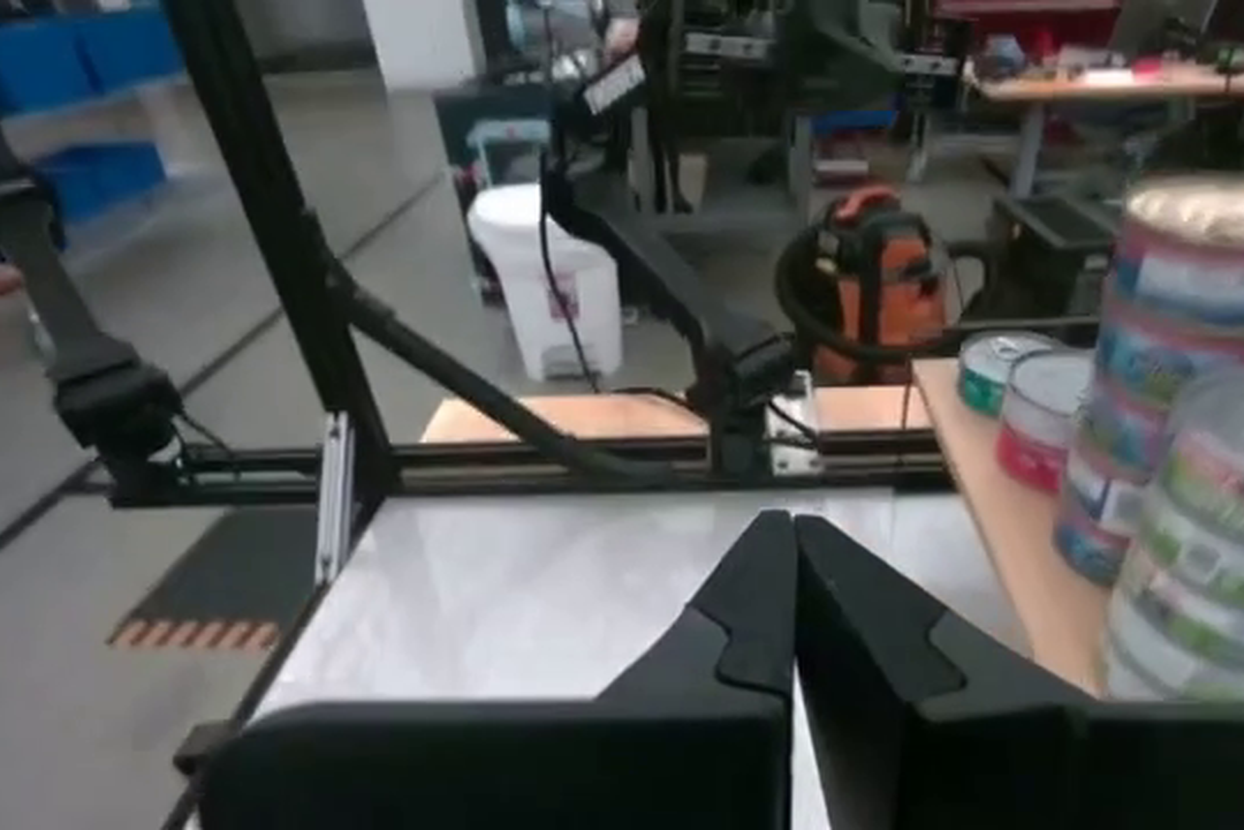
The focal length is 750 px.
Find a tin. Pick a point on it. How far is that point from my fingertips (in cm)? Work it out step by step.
Where the fingertips would meet: at (795, 545), depth ≈ 10.9 cm
Tin: at (1051, 372), depth ≈ 49.1 cm
Forward = object depth - fingertip depth = 49.1 - 10.9 = 38.2 cm
Right of the fingertips ≈ 20.7 cm
Down from the fingertips ≈ -4.9 cm
Distance = √(forward² + right² + down²) = √(38.2² + 20.7² + (-4.9)²) = 43.7 cm
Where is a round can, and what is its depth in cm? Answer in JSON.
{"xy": [1224, 234], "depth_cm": 31.6}
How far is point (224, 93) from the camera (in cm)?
53.4
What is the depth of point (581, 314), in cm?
247.8
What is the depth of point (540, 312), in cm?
246.3
